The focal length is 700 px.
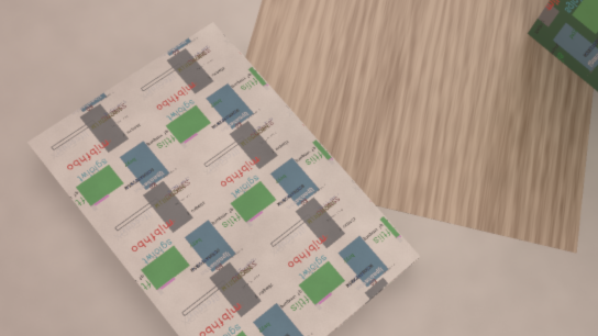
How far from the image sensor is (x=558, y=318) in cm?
45.5

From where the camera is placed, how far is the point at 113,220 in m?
0.44

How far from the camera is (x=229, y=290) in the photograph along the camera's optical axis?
432 mm

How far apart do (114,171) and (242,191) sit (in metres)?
0.08

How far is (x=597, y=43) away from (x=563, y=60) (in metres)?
0.04

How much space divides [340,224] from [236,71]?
0.13 metres

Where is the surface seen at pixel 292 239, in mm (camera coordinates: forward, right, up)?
(445, -4, -46)

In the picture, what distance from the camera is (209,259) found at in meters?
0.44

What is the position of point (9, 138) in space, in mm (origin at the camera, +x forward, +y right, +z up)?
(479, -191, 19)

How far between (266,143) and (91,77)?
13.3cm

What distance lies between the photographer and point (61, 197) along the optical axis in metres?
0.47

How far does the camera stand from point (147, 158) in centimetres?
45.9

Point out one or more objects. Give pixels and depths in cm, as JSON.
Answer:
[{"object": "book", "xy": [224, 211], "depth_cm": 44.9}]

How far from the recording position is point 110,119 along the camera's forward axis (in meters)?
0.47

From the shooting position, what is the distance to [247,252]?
1.446 ft
